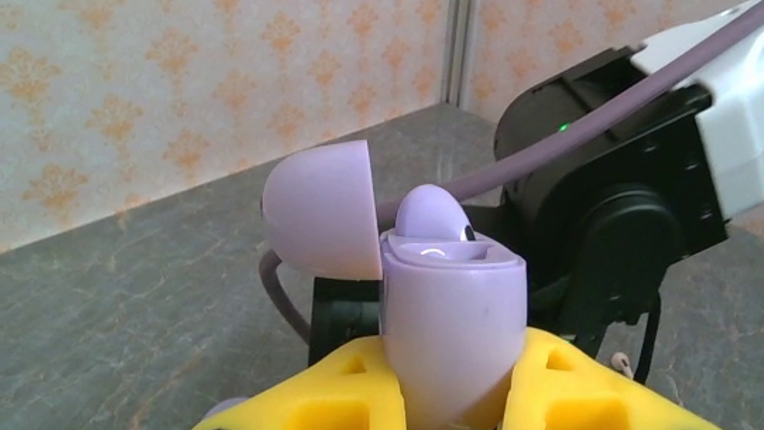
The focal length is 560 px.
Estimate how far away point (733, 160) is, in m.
0.179
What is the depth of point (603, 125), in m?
0.177
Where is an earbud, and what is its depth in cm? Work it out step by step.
Location: (431, 212)
Opposite edges: (398, 212), (463, 212)
Size in pixels = 463 - 398 = 65 px
Real size ≈ 1.2 cm
Depth = focal length × real size / size in pixels = 560 × 1.2 / 65 = 10.3 cm
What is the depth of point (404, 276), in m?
0.074
